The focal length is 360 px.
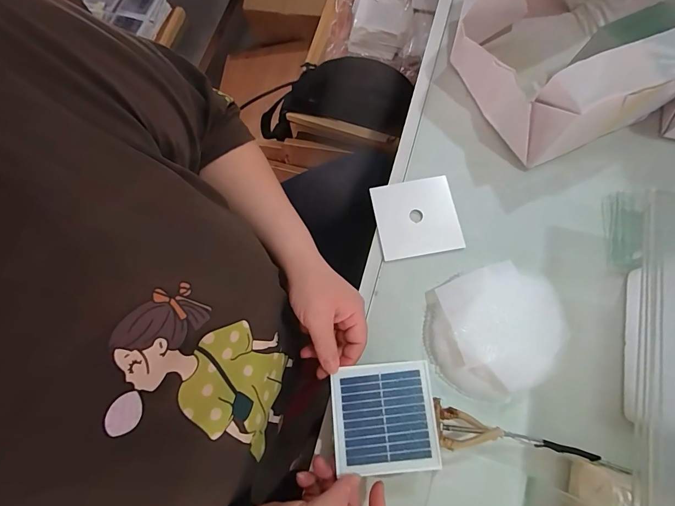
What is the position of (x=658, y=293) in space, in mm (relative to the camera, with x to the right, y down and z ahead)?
(303, 38, 332)

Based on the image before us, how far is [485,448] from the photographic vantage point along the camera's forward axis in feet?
1.21

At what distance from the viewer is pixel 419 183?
45.3cm

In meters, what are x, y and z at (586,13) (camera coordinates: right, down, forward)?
(0.355, -0.341, 0.506)

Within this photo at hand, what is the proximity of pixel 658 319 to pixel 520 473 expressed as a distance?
201 millimetres

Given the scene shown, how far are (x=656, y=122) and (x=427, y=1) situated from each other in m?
0.52

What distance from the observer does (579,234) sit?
16.79 inches

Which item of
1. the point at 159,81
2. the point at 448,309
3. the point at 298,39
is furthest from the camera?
the point at 298,39

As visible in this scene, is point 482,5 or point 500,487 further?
point 482,5

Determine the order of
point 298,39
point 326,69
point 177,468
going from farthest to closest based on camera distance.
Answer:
point 298,39 → point 326,69 → point 177,468

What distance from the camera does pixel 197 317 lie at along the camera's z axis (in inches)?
10.10

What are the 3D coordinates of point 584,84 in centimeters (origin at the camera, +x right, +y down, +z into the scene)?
(25.5, -17.3, 36.5)

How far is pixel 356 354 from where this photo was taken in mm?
360

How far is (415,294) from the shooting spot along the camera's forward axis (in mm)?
415

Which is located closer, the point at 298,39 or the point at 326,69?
the point at 326,69

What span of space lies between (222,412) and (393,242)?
26.0 cm

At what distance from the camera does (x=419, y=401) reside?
0.34 metres

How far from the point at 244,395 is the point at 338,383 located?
97mm

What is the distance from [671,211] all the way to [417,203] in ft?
0.79

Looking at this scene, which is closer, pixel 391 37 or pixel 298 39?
pixel 391 37

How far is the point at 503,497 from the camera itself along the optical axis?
0.35 m

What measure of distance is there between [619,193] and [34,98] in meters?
0.56

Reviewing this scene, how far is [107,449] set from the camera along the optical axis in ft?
0.68
